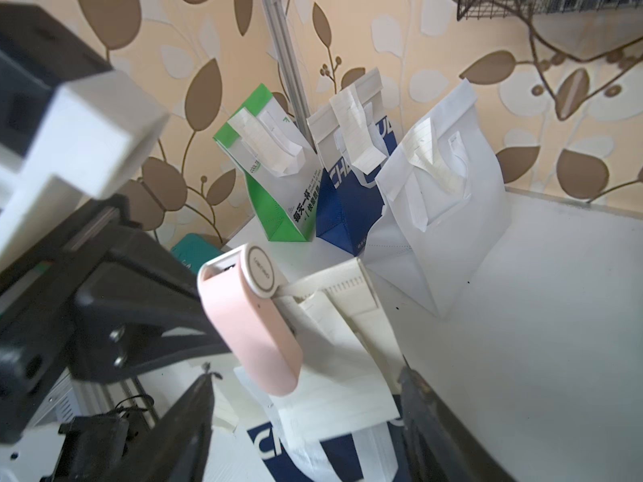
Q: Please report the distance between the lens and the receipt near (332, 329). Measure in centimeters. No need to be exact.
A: 13cm
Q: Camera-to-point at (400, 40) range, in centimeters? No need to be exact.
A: 54cm
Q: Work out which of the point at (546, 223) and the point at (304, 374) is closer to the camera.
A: the point at (304, 374)
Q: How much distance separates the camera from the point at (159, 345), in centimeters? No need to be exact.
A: 14cm
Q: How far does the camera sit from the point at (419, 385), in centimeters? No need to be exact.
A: 9cm
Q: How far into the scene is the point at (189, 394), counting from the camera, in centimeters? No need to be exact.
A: 8cm
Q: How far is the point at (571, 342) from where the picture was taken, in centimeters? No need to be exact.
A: 39cm
